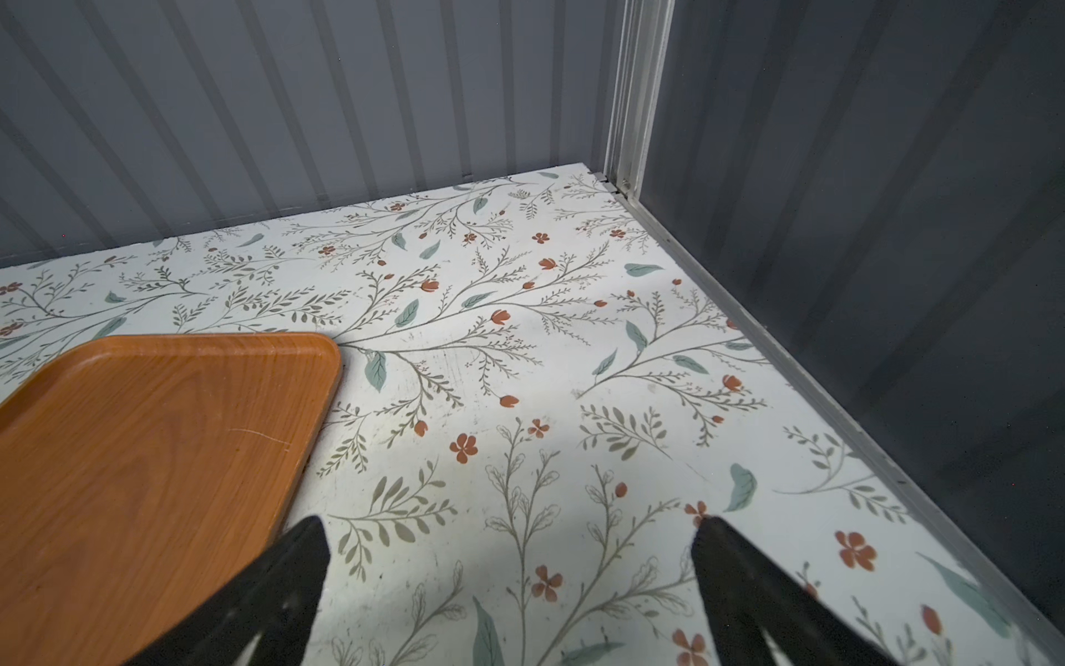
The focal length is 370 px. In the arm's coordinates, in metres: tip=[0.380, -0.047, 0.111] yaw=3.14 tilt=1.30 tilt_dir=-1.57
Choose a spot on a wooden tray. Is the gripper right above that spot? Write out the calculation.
Wooden tray: pixel (145, 462)
Where the gripper would land: (525, 635)
Offset right in the picture ≈ -0.225 m
Offset up in the picture ≈ 0.077 m
Picture right, in the arm's axes = (cos(yaw), sin(yaw)) = (cos(3.14), sin(3.14)) = (-1.000, 0.002)
Picture up, in the arm's axes = (-sin(yaw), cos(yaw)) = (-0.002, -1.000)
Move = offset right · picture right + offset up · picture up = -0.225 · (-1.000, 0.002) + 0.077 · (-0.002, -1.000) = (0.225, -0.077) m
Goal = tip + move = (0.380, -0.047) + (0.225, -0.077) = (0.605, -0.124) m
Length of the move = √(0.225² + (-0.077)²) = 0.238 m
Lined up (within 0.02 m)? 0.238 ≥ 0.02, so no
